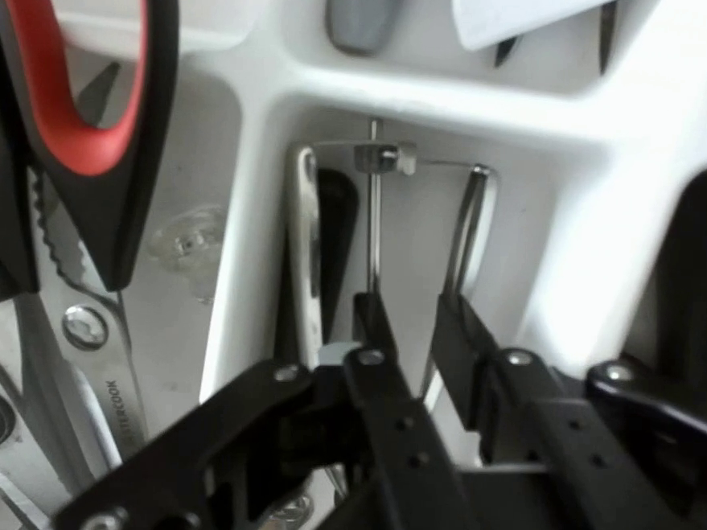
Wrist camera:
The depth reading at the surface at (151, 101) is 13.5 cm.
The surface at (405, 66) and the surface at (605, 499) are 12.8 cm apart.
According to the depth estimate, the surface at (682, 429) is 11.0 cm from the camera.
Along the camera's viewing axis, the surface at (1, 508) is 23.1 cm out.
